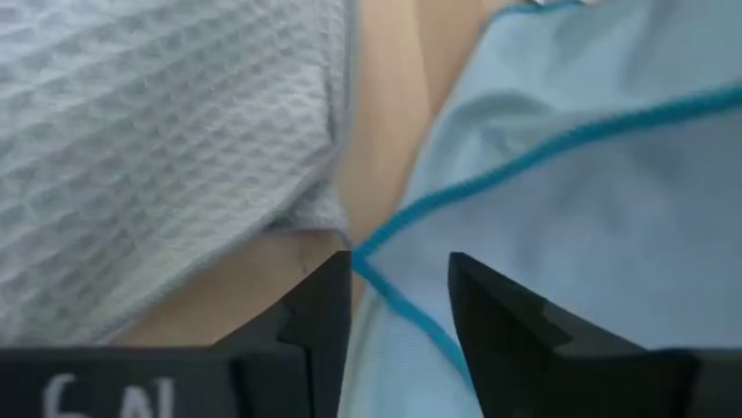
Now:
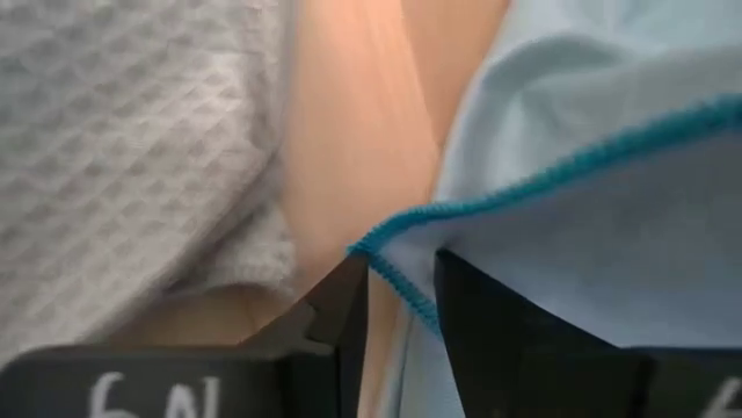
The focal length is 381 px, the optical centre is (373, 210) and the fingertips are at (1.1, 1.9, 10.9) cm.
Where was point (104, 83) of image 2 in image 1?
[236, 73]
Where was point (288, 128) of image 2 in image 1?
[348, 125]
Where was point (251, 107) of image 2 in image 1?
[326, 106]
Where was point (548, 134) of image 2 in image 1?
[499, 157]
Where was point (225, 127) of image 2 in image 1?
[310, 116]
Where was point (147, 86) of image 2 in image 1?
[259, 79]
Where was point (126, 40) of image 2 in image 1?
[254, 45]
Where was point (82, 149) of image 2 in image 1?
[216, 118]
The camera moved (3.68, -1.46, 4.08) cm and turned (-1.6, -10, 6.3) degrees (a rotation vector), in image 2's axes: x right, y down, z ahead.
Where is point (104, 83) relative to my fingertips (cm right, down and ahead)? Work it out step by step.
In image 1: (236, 73)
Lens distortion: small
With the camera's turn undone = (236, 73) rotated by (1.6, 10, -6.3) degrees = (292, 80)
Parallax in x = 292 - 104 = 188 px
Pixels from centre = 292 - 373 = -81 px
Depth = (focal length · move right - pixels from centre · move ahead) / parallax = (381 · 3.68 - (-81) · 4.08) / 188 = (1402.08 - (-330.48)) / 188 = 1732.56 / 188 = 9.2 cm
Right of the camera = (x - centre x) · depth / focal length = (104 - 373) · 9.2 / 381 = -6.5 cm
Down from the camera = (y - centre y) · depth / focal length = (83 - 210) · 9.2 / 381 = -3.1 cm
Offset = (right, down, depth) - fingertips = (-6.5, -3.1, 9.2) - (1.1, 1.9, 10.9) = (-7.6, -5.0, -1.7) cm
Is that point where the fingertips would close? no
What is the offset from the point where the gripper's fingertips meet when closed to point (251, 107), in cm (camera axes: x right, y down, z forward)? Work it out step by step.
In image 1: (326, 106)
Lens distortion: small
With the camera's turn undone = (326, 106) rotated by (1.6, 10, -6.3) degrees = (381, 98)
Parallax in x = 381 - 251 = 130 px
Pixels from centre = 381 - 373 = 8 px
Depth = (focal length · move right - pixels from centre · move ahead) / parallax = (381 · 3.68 - 8 · 4.08) / 130 = (1402.08 - 32.64) / 130 = 1369.44 / 130 = 10.5 cm
Right of the camera = (x - centre x) · depth / focal length = (251 - 373) · 10.5 / 381 = -3.4 cm
Down from the camera = (y - centre y) · depth / focal length = (107 - 210) · 10.5 / 381 = -2.8 cm
Offset = (right, down, depth) - fingertips = (-3.4, -2.8, 10.5) - (1.1, 1.9, 10.9) = (-4.5, -4.7, -0.4) cm
Is that point where the fingertips would close? no
